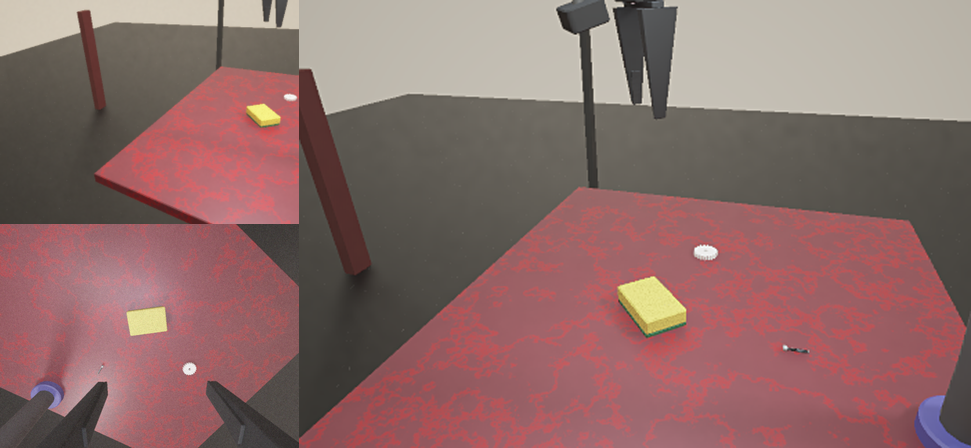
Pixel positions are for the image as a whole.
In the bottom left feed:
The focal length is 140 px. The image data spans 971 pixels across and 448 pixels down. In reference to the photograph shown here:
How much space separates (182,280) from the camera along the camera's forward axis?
1.212 ft

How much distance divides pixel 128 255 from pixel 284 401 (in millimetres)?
1826

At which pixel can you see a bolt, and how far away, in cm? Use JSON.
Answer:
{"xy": [100, 368], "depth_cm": 43.0}

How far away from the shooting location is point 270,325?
414mm

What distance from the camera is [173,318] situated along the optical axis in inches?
15.66

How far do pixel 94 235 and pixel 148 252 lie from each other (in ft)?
0.429

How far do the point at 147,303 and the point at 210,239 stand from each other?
0.213m

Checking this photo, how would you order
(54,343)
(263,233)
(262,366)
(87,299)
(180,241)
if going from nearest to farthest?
(180,241) < (87,299) < (54,343) < (262,366) < (263,233)

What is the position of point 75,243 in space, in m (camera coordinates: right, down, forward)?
(-0.174, -0.217, 0.337)

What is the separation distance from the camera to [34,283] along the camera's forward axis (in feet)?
1.177

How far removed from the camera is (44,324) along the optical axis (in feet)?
1.281

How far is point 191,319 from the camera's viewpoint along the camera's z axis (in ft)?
1.314

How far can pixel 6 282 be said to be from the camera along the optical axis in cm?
35.6

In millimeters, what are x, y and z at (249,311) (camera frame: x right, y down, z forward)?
(280, -67, 400)

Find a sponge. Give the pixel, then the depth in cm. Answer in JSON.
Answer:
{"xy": [147, 320], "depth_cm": 36.9}

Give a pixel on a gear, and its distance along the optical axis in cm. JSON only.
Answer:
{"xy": [188, 366], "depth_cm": 43.6}

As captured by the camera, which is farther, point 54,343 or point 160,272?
point 54,343

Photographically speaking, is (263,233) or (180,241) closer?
(180,241)

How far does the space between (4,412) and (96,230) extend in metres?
1.747

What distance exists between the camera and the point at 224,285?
0.376m
